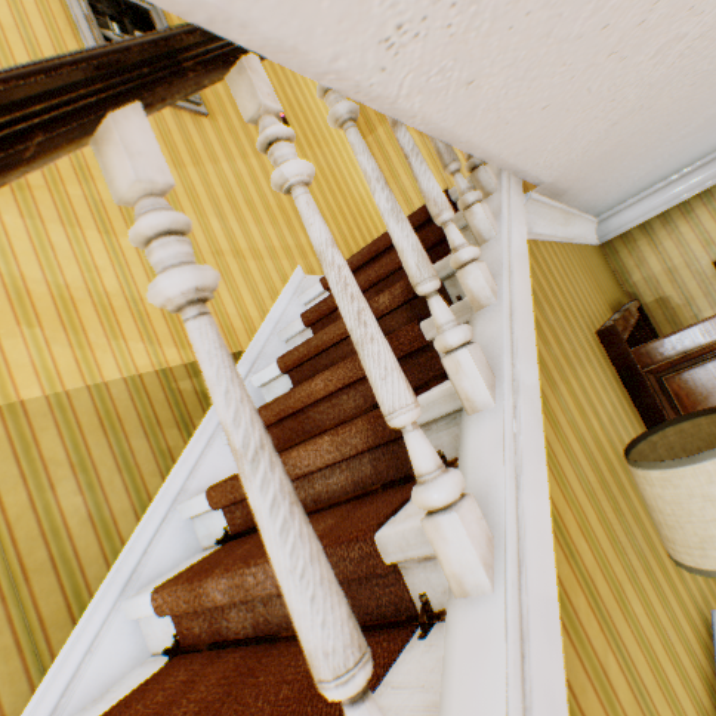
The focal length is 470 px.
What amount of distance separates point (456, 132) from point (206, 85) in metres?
0.71

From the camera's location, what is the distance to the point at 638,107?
172cm

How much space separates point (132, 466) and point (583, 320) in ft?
7.36

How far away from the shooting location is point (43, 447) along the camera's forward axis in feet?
6.41

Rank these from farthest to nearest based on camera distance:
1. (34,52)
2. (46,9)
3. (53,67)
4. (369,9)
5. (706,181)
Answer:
(706,181)
(46,9)
(34,52)
(369,9)
(53,67)

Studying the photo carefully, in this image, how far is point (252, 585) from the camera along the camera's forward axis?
1.43 m

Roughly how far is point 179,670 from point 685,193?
446cm

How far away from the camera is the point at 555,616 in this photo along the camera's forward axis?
87 cm

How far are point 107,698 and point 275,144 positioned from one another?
73.8 inches

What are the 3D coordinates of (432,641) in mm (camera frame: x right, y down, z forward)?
(165, 607, 1063)

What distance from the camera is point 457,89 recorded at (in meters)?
1.08

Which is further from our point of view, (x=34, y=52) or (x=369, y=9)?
(x=34, y=52)

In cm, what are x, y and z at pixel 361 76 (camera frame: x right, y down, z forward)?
(1, -56, 89)

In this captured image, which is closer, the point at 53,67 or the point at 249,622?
the point at 53,67

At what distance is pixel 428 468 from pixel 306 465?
0.92m

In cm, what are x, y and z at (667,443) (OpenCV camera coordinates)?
(102, 27, 152)

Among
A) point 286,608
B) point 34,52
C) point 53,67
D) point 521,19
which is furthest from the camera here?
point 34,52

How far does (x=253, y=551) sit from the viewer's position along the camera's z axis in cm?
159

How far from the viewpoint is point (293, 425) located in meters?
2.24

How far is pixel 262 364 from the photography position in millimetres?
2910

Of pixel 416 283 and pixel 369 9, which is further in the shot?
pixel 416 283

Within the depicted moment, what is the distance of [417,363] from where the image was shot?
70.9 inches

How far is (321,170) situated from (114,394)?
2978 millimetres
